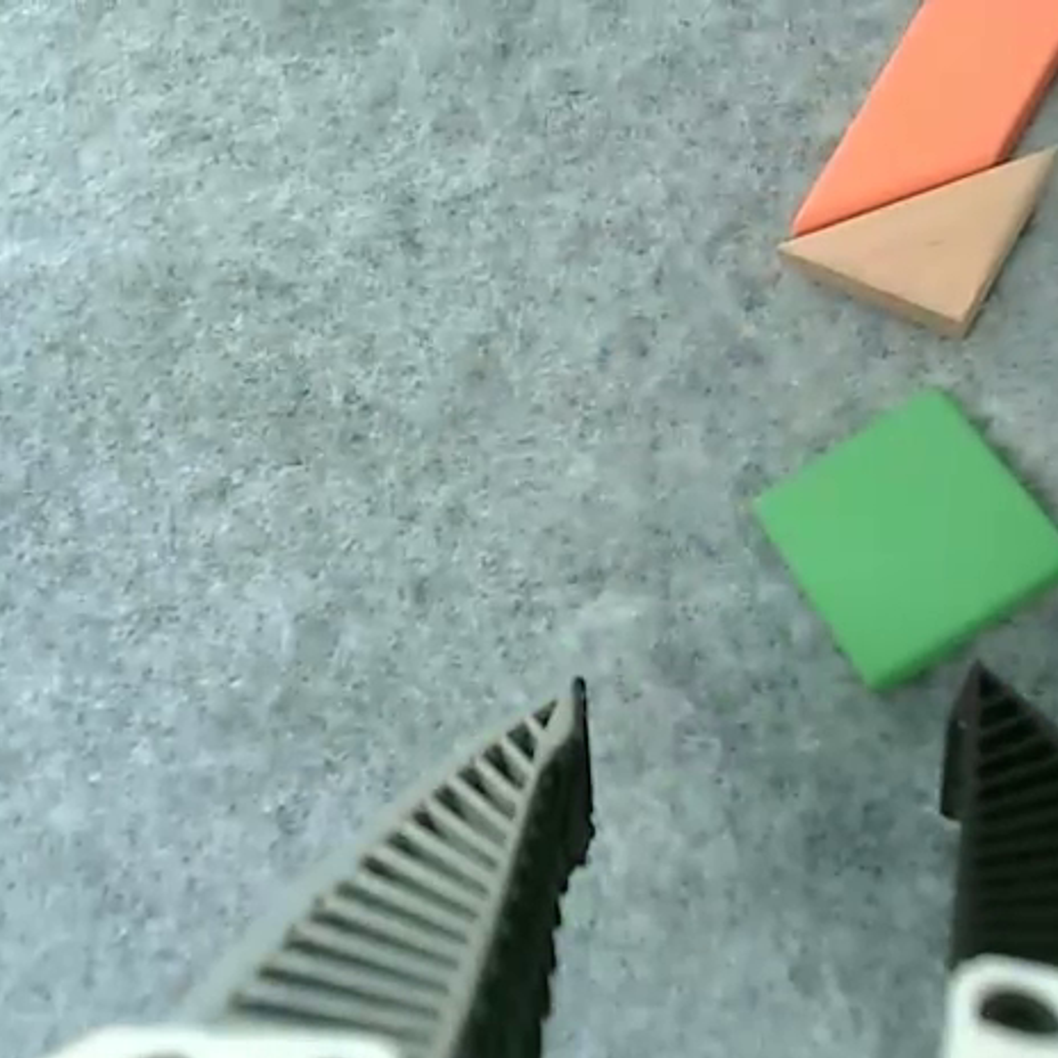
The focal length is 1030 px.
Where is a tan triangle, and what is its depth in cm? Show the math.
Pixel: (929, 235)
Edge pixels: (915, 197), (964, 334)
Size in pixels = sqrt((964 - 915)**2 + (334 - 197)**2) = 145 px
Physical size ~ 2.4 cm
Distance = focal length * physical size / size in pixels = 1030 * 2.4 / 145 = 17.0 cm
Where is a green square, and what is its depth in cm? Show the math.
Pixel: (917, 536)
Edge pixels: (813, 602), (1012, 469)
Size in pixels = sqrt((1012 - 813)**2 + (602 - 469)**2) = 239 px
Physical size ~ 3.5 cm
Distance = focal length * physical size / size in pixels = 1030 * 3.5 / 239 = 15.1 cm
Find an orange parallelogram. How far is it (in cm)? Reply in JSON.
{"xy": [945, 103], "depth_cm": 16.3}
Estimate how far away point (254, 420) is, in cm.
18.6
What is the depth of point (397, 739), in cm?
16.7
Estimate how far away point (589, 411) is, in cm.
17.2
